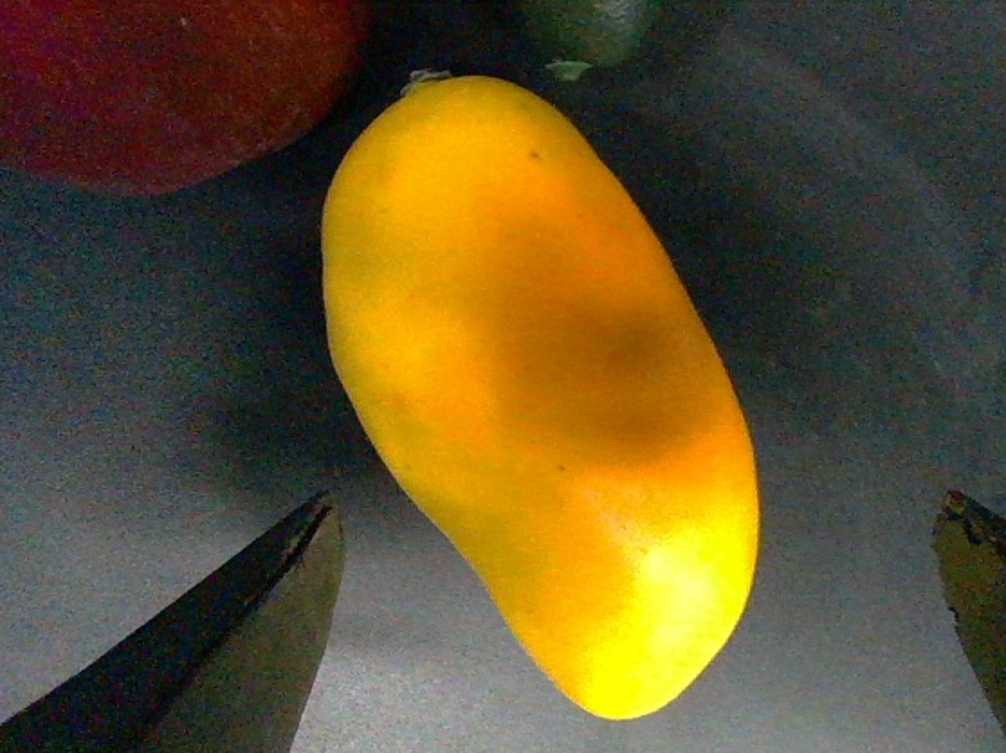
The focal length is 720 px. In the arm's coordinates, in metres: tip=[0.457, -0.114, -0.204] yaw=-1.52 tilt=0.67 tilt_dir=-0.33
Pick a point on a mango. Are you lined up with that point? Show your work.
Mango: at (538, 384)
Where the gripper would land if lowered straight down: (613, 507)
Offset right in the picture ≈ -0.012 m
Offset up in the picture ≈ 0.018 m
Picture right, in the arm's axes = (cos(yaw), sin(yaw)) = (cos(-1.52), sin(-1.52)) = (0.051, -0.999)
Picture up, in the arm's axes = (-sin(yaw), cos(yaw)) = (0.999, 0.051)
Move = offset right * picture right + offset up * picture up = -0.012 * (0.051, -0.999) + 0.018 * (0.999, 0.051) = (0.017, 0.013) m
New position = tip + move = (0.457, -0.114) + (0.017, 0.013) = (0.474, -0.101) m
Length of the move = sqrt(0.017^2 + 0.013^2) = 0.021 m
Lined up (within 0.02 m)? 0.021 >= 0.02, so no
